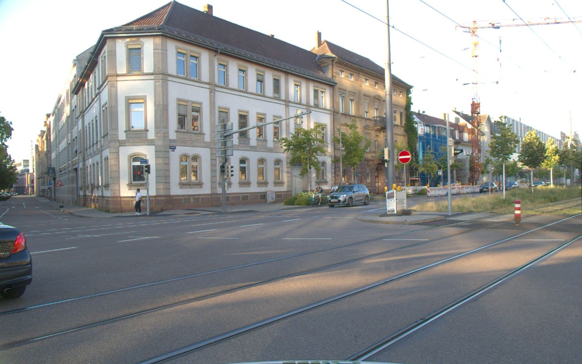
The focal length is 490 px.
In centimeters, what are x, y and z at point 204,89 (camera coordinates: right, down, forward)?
(-710, -665, 3800)

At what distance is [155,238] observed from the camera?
15.9 metres

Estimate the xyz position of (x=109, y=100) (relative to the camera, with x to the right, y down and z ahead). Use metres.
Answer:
(-13.35, -5.35, 35.12)

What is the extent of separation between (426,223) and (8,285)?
575 inches

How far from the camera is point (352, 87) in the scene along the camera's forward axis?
191ft

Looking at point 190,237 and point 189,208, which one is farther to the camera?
point 189,208

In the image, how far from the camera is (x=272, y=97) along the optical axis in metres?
45.5

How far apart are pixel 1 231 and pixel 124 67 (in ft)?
102

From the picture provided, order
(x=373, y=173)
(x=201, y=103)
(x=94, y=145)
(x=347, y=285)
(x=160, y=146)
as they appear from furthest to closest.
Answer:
(x=373, y=173), (x=94, y=145), (x=201, y=103), (x=160, y=146), (x=347, y=285)

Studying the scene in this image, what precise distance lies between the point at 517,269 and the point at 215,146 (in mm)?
32344

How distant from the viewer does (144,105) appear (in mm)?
34888

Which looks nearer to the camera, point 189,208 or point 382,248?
point 382,248

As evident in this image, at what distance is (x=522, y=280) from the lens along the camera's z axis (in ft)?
24.0

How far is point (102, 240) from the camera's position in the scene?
16.0 metres

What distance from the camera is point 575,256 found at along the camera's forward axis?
956 centimetres

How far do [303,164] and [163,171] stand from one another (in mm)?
13996

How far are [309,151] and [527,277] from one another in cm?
3556

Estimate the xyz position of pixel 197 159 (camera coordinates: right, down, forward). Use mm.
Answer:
(-7572, -1441, 37629)

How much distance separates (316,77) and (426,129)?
28926 mm

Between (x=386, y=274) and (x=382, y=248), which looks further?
(x=382, y=248)

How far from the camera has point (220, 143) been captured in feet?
113

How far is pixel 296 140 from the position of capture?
134 ft

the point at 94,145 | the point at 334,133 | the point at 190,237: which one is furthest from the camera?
the point at 334,133
